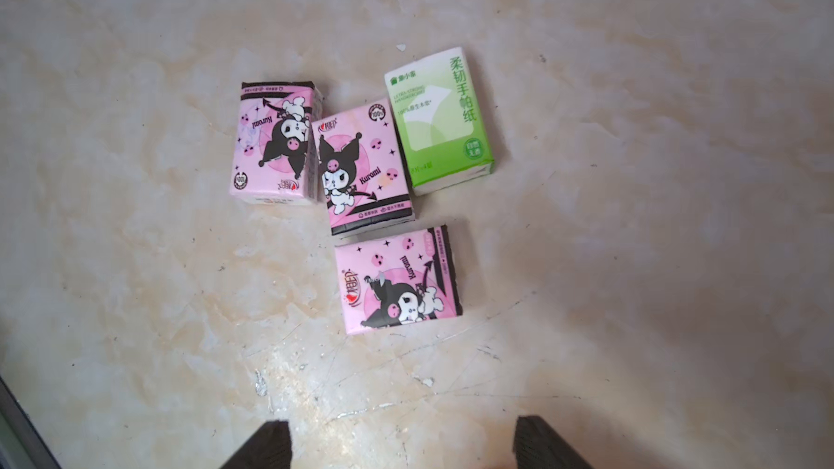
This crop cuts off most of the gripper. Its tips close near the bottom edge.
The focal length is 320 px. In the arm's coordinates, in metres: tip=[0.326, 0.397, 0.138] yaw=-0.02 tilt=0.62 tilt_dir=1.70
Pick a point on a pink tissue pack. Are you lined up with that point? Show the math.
Pink tissue pack: pixel (275, 164)
Going straight down, the gripper lands at: (417, 374)
Offset right in the image ≈ -0.094 m
Offset up in the image ≈ 0.130 m
Image right, in the arm's axes = (cos(yaw), sin(yaw)) = (cos(-0.02), sin(-0.02)) = (1.000, -0.020)
Image up, in the arm's axes = (-sin(yaw), cos(yaw)) = (0.020, 1.000)
Move = offset right * image right + offset up * image up = -0.094 * (1.000, -0.020) + 0.130 * (0.020, 1.000) = (-0.091, 0.132) m
Goal = tip + move = (0.326, 0.397) + (-0.091, 0.132) = (0.235, 0.529) m
Length of the move = sqrt((-0.091)^2 + 0.132^2) = 0.160 m
Lined up (within 0.02 m)? 0.160 >= 0.02, so no
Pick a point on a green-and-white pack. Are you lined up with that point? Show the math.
Green-and-white pack: pixel (431, 86)
Going straight down, the gripper lands at: (417, 374)
Offset right in the image ≈ 0.011 m
Offset up in the image ≈ 0.172 m
Image right, in the arm's axes = (cos(yaw), sin(yaw)) = (cos(-0.02), sin(-0.02)) = (1.000, -0.020)
Image up, in the arm's axes = (-sin(yaw), cos(yaw)) = (0.020, 1.000)
Move = offset right * image right + offset up * image up = 0.011 * (1.000, -0.020) + 0.172 * (0.020, 1.000) = (0.014, 0.172) m
Goal = tip + move = (0.326, 0.397) + (0.014, 0.172) = (0.340, 0.569) m
Length of the move = sqrt(0.014^2 + 0.172^2) = 0.173 m
Lined up (within 0.02 m)? 0.173 >= 0.02, so no
